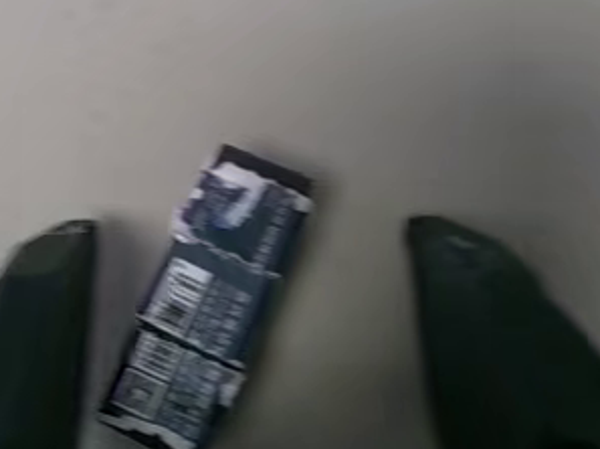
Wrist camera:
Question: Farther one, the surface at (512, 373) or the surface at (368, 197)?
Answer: Looks like the surface at (368, 197).

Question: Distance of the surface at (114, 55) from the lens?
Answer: About 13.4 cm.

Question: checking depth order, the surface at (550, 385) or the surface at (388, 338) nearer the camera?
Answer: It's the surface at (550, 385).

